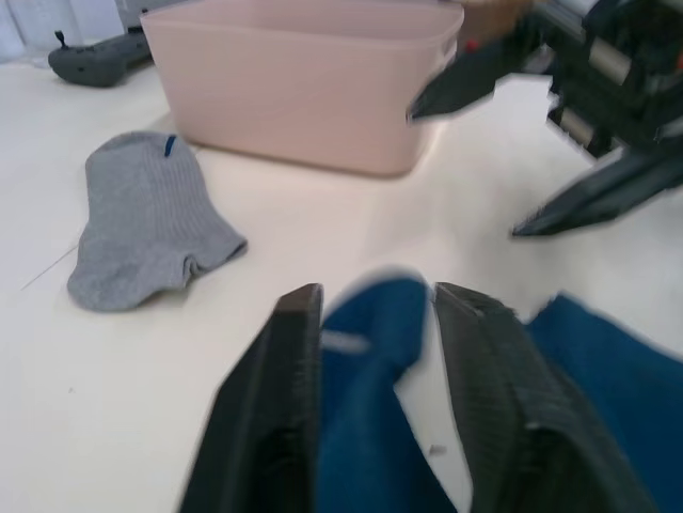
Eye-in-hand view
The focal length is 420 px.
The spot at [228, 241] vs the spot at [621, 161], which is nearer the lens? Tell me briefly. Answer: The spot at [621, 161] is closer.
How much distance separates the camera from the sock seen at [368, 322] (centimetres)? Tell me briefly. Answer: 18.8 cm or so.
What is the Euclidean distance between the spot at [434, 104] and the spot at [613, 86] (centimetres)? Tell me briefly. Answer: ~7.2 cm
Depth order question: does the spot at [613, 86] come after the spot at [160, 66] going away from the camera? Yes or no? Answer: no
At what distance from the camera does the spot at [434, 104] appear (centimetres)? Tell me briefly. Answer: 19.4 cm from the camera.
